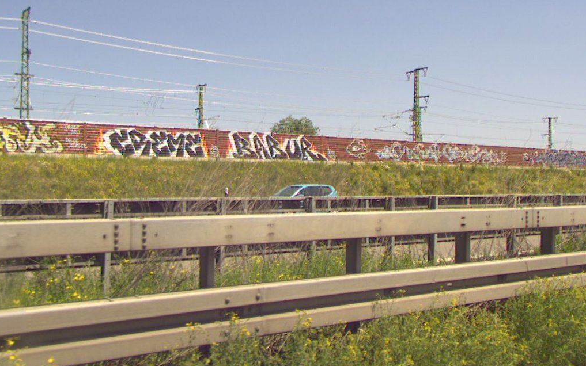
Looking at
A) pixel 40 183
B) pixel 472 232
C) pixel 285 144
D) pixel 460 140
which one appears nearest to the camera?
pixel 472 232

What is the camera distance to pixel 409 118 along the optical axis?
68.2 metres

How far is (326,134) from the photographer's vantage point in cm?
4864

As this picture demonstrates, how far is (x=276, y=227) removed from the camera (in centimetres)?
394

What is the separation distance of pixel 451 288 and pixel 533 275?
0.75 metres

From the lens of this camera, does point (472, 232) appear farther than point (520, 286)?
Yes

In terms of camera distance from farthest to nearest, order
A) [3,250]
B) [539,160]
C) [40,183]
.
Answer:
[539,160]
[40,183]
[3,250]

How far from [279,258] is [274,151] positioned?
129 feet

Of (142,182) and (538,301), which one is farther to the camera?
(142,182)

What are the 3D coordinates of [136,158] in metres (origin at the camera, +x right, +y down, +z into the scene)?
(-10.23, -1.52, 36.27)

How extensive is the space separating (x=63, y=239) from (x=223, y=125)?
40043 mm

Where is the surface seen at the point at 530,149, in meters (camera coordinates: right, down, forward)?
(26.03, -3.61, 66.18)

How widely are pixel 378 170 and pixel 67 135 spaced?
24812 mm

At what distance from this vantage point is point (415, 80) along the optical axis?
68474 millimetres

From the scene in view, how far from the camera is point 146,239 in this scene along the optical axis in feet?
11.1

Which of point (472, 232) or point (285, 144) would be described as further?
point (285, 144)

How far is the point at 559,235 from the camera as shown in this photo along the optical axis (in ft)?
27.5

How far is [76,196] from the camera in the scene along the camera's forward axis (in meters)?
5.51

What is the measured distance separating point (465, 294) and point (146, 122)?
36325 millimetres

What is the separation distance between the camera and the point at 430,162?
53312 millimetres

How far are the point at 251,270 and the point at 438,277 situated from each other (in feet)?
6.10

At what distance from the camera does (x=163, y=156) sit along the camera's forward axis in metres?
38.1

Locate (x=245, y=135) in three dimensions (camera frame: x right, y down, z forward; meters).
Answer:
(-3.72, -3.53, 43.76)
